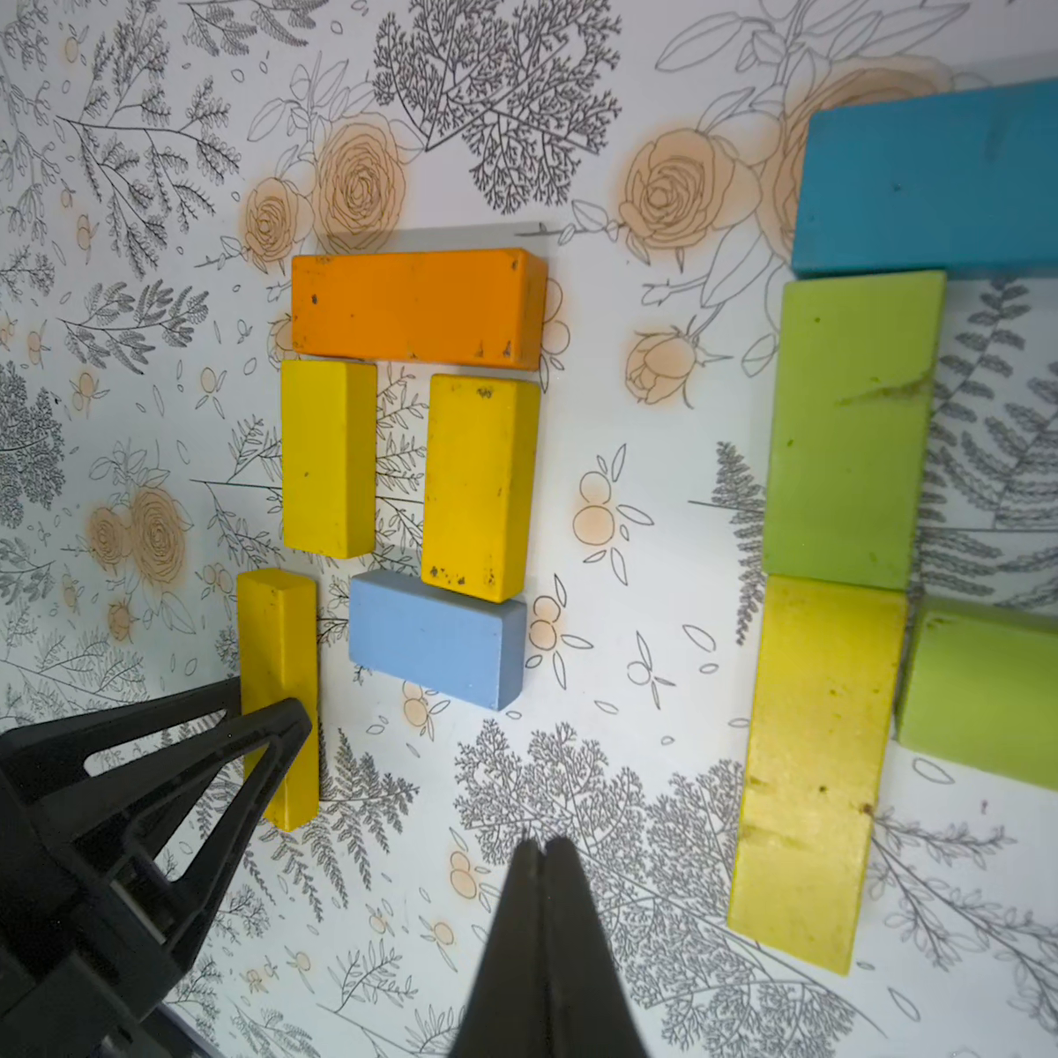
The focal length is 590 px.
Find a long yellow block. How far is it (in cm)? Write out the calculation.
Pixel: (830, 626)
Edges: (791, 953), (839, 585)
Size in pixels = √((839 - 791)² + (953 - 585)²) = 371 px
Actual size ≈ 8.7 cm
Distance = focal length · actual size / size in pixels = 590 · 8.7 / 371 = 13.8 cm
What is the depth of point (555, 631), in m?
0.182
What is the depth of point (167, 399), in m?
0.251
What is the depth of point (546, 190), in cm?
16.4
